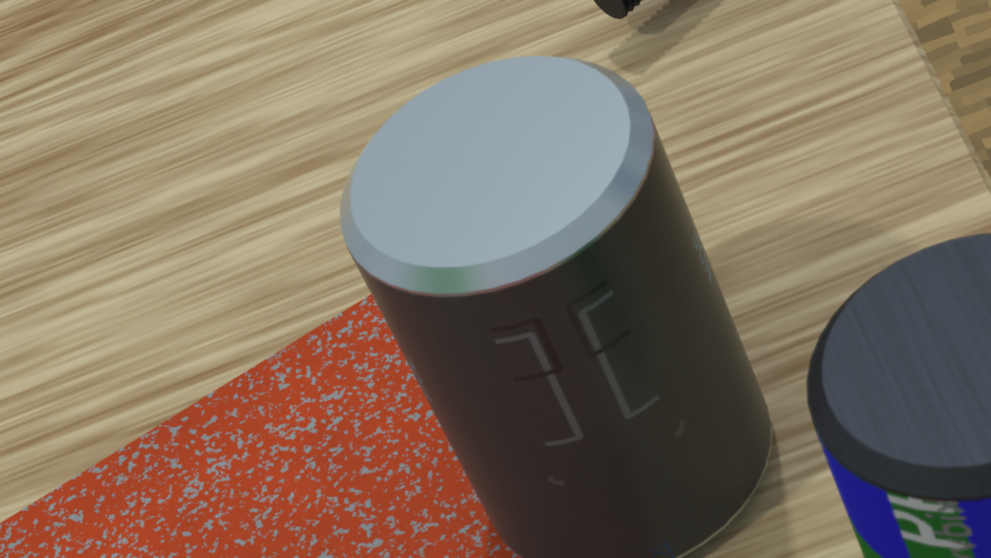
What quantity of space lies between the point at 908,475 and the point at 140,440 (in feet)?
1.009

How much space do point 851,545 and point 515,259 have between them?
119 millimetres

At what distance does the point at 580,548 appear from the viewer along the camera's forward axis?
664 millimetres

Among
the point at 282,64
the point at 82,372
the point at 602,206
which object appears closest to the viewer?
the point at 602,206

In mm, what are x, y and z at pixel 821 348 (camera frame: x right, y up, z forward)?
(62, -13, 537)

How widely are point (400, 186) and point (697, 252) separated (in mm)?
70

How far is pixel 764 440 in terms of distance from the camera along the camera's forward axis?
677 millimetres

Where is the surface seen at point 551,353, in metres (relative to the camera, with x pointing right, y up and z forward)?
(0.012, -0.016, 0.616)

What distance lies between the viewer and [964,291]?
1.751 ft

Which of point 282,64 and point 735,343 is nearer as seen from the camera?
point 735,343

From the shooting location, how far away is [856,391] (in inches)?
20.68

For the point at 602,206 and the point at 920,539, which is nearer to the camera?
the point at 920,539

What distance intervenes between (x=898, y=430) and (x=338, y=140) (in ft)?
1.116

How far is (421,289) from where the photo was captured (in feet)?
1.994

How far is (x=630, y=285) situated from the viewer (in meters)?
0.615

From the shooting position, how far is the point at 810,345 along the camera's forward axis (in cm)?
70.7

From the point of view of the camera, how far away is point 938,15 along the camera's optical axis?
174.9 cm

